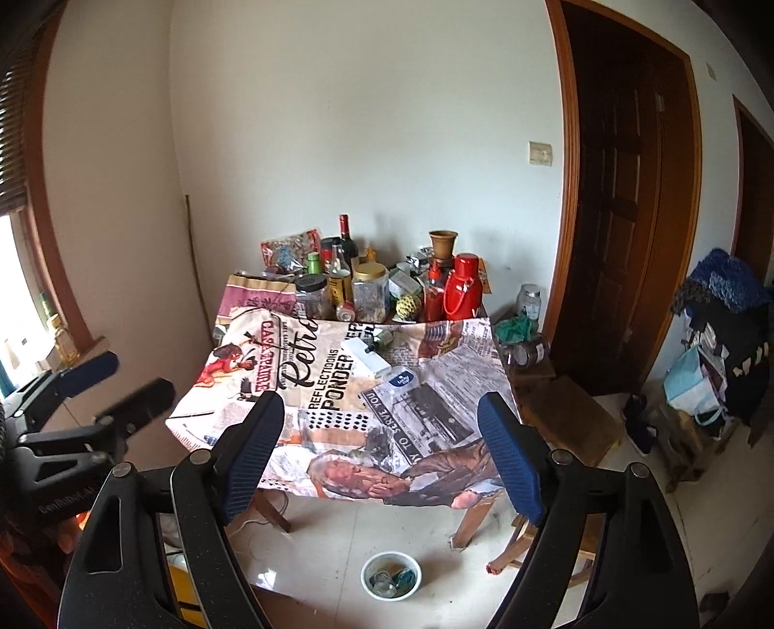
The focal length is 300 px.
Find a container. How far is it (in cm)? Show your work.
Location: (369, 280)
Endpoints: (352, 294), (388, 291)
Span in pixels = √((388 − 352)² + (294 − 291)²) = 36 px
True span ≈ 10.1 cm
Distance from the camera = focal length × true span ÷ span in pixels = 300 × 10.1 ÷ 36 = 84.2 cm
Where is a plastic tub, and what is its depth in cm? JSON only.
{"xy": [388, 560], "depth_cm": 72.9}
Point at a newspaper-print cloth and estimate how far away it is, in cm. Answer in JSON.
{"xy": [401, 440], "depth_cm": 49.5}
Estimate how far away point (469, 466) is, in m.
0.442
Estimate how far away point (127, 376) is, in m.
0.754
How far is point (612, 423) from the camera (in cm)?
70.8
